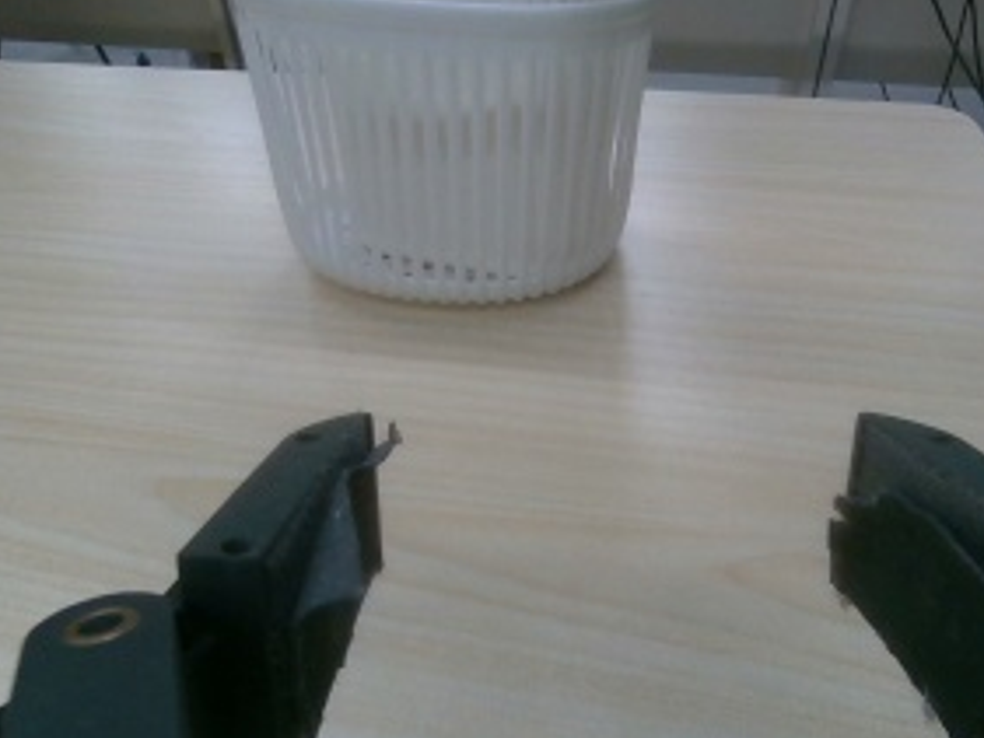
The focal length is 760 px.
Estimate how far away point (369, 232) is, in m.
0.250
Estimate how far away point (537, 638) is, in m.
0.167
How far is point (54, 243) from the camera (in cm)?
31.0
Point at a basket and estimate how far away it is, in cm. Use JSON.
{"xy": [446, 103], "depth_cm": 21.2}
